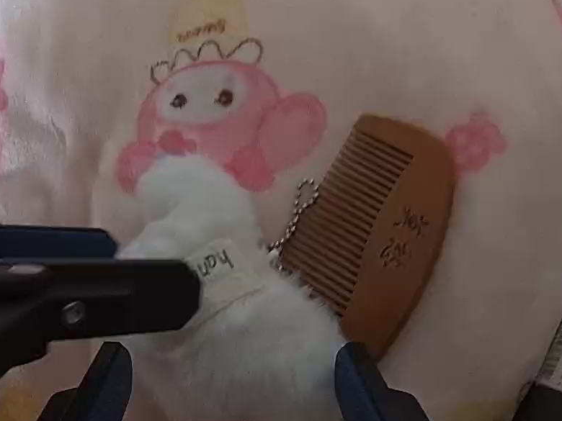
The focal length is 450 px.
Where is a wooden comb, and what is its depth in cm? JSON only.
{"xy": [364, 247], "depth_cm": 14.6}
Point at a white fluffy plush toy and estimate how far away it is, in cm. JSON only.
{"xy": [259, 345], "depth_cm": 12.0}
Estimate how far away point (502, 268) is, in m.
0.134
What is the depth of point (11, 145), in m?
0.192
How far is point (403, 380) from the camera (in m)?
0.138
